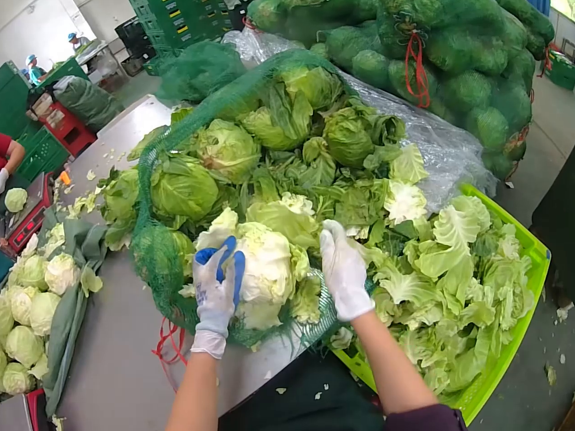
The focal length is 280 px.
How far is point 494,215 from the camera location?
634 mm

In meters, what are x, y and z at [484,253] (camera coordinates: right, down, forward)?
(0.436, 0.071, 0.495)

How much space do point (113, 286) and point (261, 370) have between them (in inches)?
19.34

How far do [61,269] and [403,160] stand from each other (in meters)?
0.939

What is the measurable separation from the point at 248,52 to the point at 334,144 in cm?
90.0

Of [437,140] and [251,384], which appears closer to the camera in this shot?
[251,384]

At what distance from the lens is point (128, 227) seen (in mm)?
590

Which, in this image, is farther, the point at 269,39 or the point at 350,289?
the point at 269,39

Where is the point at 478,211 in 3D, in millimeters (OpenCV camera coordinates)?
(478, -22, 572)

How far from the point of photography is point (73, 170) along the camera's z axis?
98.3 centimetres

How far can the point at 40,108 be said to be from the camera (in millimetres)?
1817

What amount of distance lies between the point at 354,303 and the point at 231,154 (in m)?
0.428

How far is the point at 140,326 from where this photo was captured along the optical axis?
0.663m

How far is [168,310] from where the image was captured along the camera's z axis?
1.419 ft

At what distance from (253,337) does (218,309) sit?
0.116 metres

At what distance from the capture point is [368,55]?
0.778 meters

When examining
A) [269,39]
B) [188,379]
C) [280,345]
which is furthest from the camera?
[269,39]

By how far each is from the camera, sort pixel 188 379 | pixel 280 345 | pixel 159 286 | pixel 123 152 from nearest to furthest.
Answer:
1. pixel 188 379
2. pixel 159 286
3. pixel 280 345
4. pixel 123 152

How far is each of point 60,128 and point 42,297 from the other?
8.532 ft

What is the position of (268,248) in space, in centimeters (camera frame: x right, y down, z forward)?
(-3.2, 5.3, 45.3)

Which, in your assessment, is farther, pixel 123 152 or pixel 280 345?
pixel 123 152

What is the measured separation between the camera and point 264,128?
2.116 ft

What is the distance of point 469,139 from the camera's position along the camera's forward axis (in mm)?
650
